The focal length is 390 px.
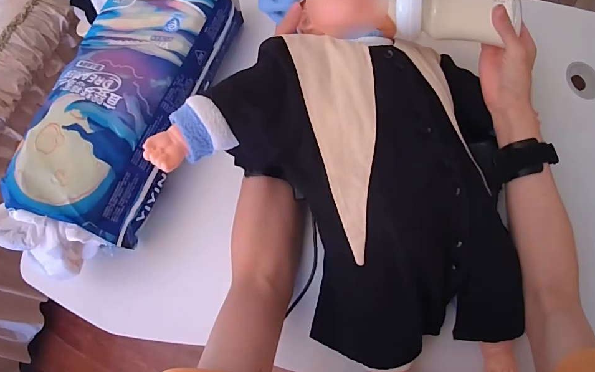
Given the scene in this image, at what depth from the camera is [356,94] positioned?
342mm

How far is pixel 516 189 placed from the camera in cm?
34.3

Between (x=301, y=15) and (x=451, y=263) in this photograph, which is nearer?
(x=451, y=263)

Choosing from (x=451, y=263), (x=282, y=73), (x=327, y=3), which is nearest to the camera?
(x=451, y=263)

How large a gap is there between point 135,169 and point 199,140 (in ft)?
0.440

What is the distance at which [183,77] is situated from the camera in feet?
1.444

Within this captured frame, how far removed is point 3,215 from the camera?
0.370 metres

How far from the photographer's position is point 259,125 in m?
0.348

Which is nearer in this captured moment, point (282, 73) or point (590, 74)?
point (282, 73)

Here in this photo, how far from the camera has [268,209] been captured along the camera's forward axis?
393 mm

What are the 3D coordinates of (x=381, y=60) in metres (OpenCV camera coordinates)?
(0.084, -0.121, 0.356)

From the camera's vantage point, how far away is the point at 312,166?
34.1 centimetres

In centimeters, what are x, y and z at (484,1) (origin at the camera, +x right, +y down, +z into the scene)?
(18.8, -17.6, 31.5)

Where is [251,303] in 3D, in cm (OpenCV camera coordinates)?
(-4.0, 10.7, 33.5)

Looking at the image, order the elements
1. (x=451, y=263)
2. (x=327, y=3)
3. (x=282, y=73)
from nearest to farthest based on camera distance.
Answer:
1. (x=451, y=263)
2. (x=282, y=73)
3. (x=327, y=3)

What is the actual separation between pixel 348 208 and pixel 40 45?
1301 mm

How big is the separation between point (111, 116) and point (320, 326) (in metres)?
0.325

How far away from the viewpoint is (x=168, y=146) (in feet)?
1.073

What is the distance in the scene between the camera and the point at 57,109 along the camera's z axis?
0.395 m

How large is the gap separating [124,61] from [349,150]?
0.302 meters

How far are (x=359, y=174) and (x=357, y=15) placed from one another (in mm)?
190

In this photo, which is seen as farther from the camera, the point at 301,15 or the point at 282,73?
the point at 301,15

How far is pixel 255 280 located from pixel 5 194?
0.311 metres
